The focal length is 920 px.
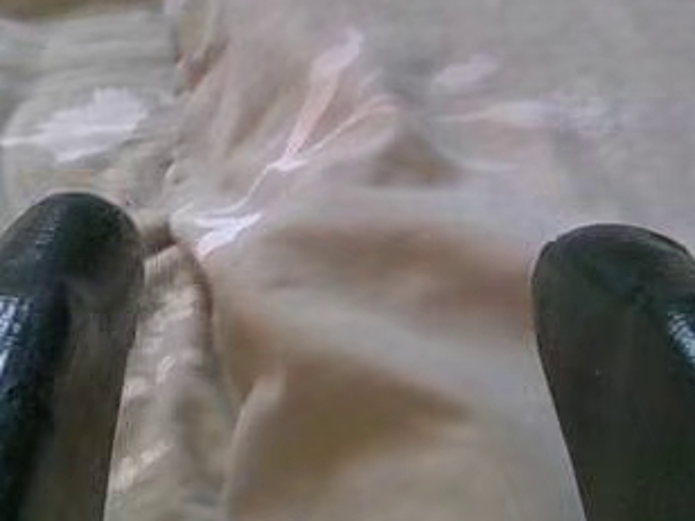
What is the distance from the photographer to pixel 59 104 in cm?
48.1

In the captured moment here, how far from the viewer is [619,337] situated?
87 mm

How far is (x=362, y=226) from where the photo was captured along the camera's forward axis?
0.952 feet

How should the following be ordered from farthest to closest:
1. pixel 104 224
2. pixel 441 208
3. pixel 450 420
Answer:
1. pixel 441 208
2. pixel 450 420
3. pixel 104 224

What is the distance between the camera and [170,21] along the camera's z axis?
0.50 m

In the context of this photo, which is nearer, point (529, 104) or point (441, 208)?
point (441, 208)

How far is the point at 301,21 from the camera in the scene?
386 millimetres

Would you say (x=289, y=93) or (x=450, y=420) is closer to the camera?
(x=450, y=420)

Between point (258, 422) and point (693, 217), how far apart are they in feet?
0.52

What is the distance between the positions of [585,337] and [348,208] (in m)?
0.20

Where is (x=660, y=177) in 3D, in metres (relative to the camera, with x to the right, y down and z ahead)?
(0.108, -0.029, 0.322)

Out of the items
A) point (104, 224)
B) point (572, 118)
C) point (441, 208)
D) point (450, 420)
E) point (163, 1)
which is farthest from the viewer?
point (163, 1)

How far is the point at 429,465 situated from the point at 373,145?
12.2 centimetres

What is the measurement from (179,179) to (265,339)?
16.8cm

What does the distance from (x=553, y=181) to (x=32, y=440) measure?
0.27 metres

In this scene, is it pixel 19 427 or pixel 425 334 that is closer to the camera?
pixel 19 427

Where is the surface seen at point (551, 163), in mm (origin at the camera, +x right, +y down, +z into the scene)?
(71, -34, 323)

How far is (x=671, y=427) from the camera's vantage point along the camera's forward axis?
7.6 cm

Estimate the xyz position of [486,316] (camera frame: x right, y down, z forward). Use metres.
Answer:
(0.040, 0.016, 0.269)

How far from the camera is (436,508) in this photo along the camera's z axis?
0.24 metres

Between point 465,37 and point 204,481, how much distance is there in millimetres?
208

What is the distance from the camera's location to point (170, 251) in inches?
15.88

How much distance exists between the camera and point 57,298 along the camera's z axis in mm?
73
